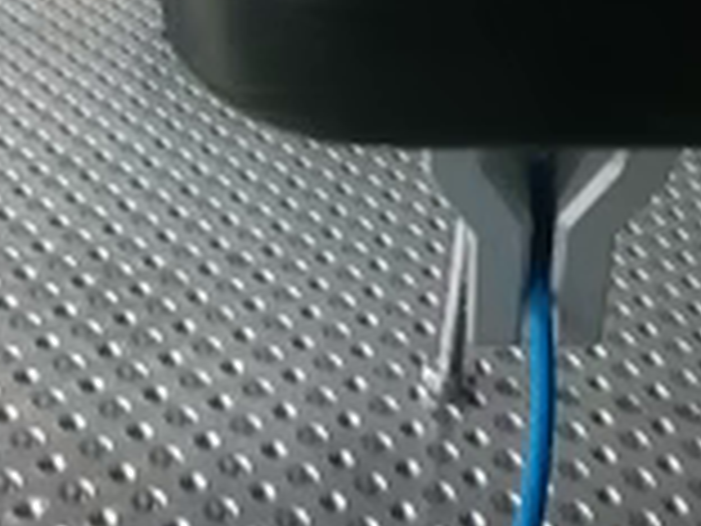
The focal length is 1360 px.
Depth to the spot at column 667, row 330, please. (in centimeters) 48.5 cm
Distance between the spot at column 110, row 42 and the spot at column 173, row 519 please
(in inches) 14.3 in
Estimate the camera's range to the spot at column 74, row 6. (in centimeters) 72.2 cm
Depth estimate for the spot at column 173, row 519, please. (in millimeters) 374 mm
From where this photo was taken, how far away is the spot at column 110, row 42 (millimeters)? 684 mm
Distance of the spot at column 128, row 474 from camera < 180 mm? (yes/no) No
